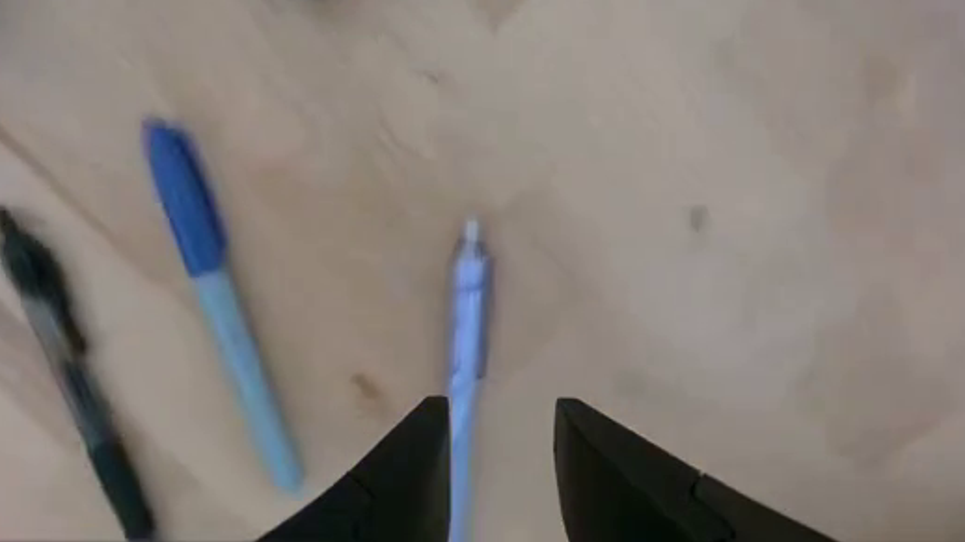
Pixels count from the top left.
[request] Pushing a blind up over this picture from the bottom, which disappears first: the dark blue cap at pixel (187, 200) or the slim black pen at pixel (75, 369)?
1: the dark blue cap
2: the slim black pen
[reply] 2: the slim black pen
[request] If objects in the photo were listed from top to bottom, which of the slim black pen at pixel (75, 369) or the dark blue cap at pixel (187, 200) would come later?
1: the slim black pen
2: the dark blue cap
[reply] 1: the slim black pen
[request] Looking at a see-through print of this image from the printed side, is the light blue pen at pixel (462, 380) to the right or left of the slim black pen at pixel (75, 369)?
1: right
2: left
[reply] 1: right
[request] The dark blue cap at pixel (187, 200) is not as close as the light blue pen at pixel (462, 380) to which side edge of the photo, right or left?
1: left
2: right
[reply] 2: right
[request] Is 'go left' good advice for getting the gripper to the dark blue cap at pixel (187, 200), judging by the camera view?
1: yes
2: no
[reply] 1: yes
